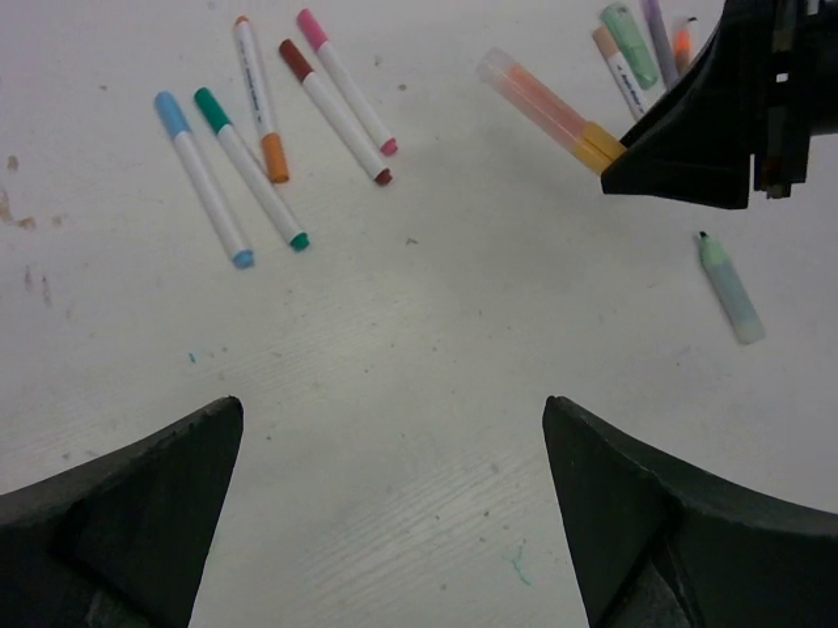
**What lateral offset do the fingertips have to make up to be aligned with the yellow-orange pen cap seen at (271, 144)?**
9.2 centimeters left or so.

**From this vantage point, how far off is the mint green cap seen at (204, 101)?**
Looks like 32.7 centimeters.

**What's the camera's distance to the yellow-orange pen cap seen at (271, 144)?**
Maybe 33.2 centimeters.

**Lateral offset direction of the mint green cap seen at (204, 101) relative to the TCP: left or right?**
Left, that's it.

